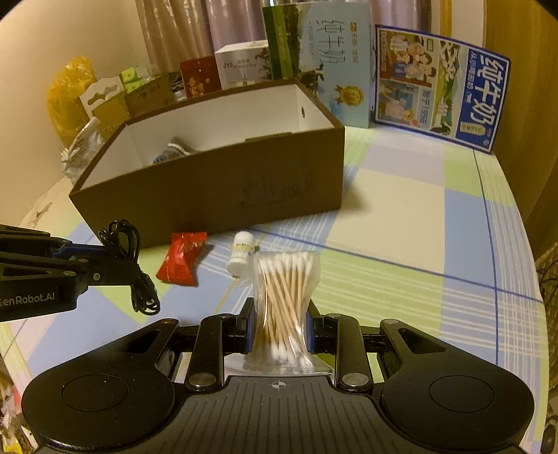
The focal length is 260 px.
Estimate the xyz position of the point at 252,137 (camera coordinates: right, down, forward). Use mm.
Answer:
(-51, -198, 472)

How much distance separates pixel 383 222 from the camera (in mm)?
315

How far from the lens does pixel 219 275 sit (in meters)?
0.29

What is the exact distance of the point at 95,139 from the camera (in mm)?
925

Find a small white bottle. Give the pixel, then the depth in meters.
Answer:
[241, 255], 0.275 meters

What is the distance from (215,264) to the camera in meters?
0.30

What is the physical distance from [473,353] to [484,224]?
0.20 meters

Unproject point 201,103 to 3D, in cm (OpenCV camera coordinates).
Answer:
(-14.2, -25.3, 41.9)

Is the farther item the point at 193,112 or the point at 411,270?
the point at 193,112

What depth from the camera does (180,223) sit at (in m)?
0.31

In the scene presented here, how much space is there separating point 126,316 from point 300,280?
236 millimetres

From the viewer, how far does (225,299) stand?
0.27 metres

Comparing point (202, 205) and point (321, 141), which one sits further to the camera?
point (202, 205)

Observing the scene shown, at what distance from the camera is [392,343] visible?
7.3cm

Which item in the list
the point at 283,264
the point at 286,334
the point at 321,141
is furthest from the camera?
the point at 321,141

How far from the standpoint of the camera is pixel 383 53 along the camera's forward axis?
1.256 feet

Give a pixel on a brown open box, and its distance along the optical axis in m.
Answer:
[223, 188], 0.285 m

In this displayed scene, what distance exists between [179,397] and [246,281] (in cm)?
23.2

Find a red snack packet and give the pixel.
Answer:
(181, 258)

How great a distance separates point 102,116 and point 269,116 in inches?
40.99
